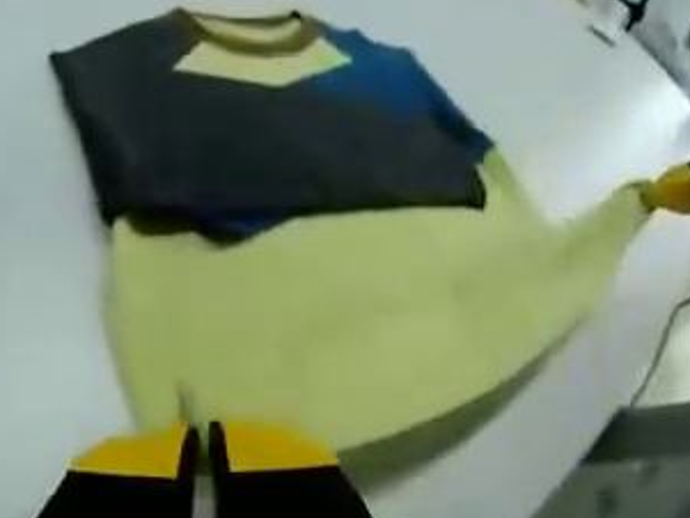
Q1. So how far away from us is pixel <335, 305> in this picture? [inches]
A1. 10.4 inches

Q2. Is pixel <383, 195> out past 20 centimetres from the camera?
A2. Yes

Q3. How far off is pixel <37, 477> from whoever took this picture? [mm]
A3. 154 millimetres

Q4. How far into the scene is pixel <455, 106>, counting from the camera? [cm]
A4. 43.1 centimetres

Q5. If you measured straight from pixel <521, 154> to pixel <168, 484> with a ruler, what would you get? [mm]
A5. 461 millimetres

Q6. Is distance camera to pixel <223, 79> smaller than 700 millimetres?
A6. Yes

